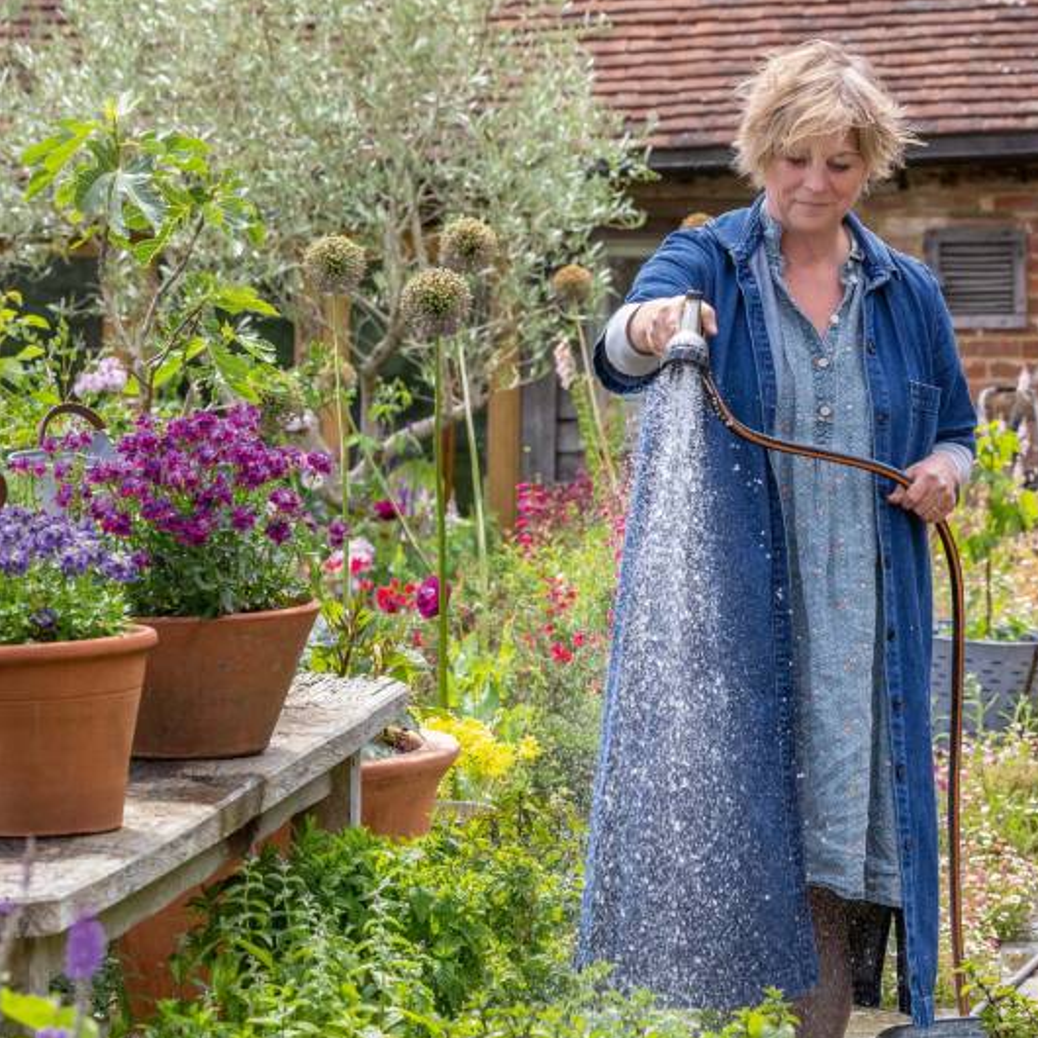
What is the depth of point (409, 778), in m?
5.789
